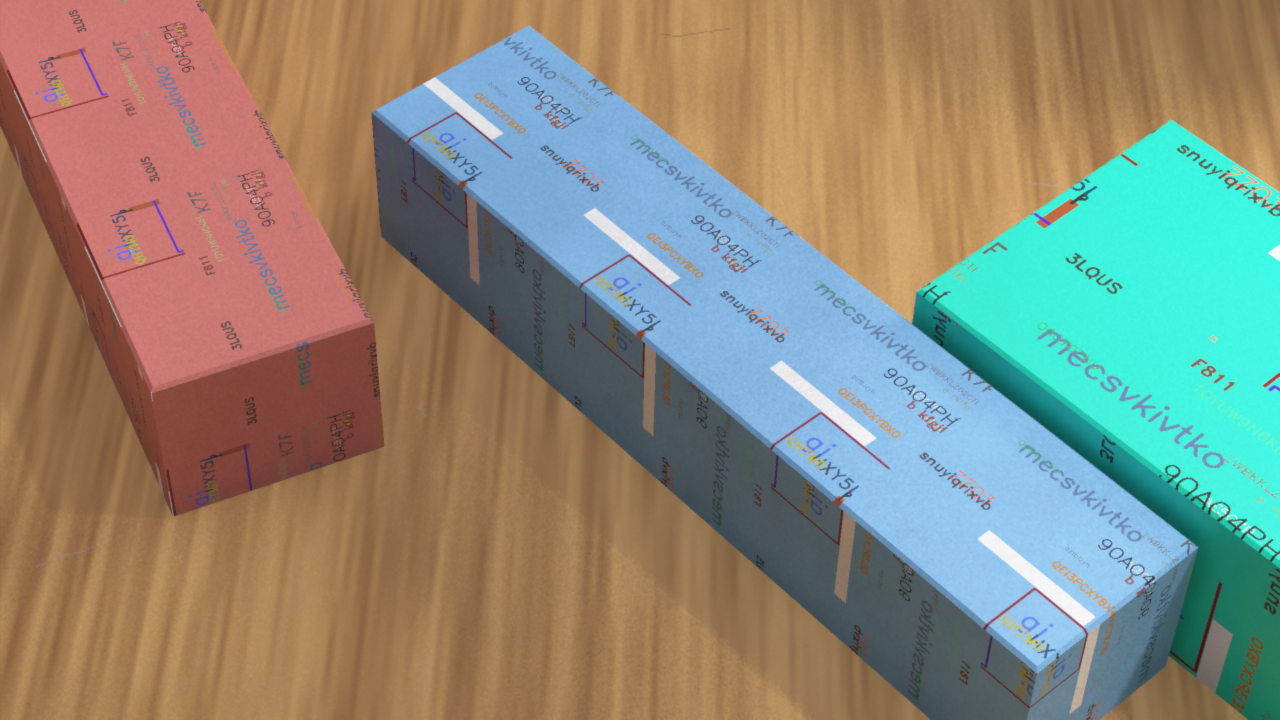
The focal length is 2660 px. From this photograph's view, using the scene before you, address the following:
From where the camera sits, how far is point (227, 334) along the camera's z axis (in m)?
0.534

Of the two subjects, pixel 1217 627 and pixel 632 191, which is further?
pixel 632 191

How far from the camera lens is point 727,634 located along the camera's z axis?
0.536 metres

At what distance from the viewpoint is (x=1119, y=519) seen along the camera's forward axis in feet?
1.660

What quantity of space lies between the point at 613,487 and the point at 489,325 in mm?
52

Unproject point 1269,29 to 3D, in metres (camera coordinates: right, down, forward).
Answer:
(0.157, -0.083, 0.665)

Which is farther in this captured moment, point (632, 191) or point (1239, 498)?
point (632, 191)

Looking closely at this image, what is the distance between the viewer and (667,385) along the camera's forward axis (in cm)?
53.7

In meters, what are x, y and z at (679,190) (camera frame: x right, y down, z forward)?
(0.008, -0.036, 0.565)

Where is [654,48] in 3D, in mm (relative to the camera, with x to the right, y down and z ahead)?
(4, -77, 656)

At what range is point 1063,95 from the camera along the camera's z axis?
647 mm

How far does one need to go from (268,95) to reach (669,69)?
3.84 inches

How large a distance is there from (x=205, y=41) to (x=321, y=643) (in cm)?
14.6

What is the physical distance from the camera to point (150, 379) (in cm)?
52.6

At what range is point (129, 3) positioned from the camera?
1.976 ft

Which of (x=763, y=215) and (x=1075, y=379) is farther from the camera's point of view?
(x=763, y=215)

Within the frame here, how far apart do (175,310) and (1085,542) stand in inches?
7.37

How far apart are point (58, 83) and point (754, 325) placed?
166 mm

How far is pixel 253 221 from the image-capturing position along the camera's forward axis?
55.6 cm

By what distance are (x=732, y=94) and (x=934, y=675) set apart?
0.610 feet

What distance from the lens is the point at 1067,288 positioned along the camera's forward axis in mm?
538
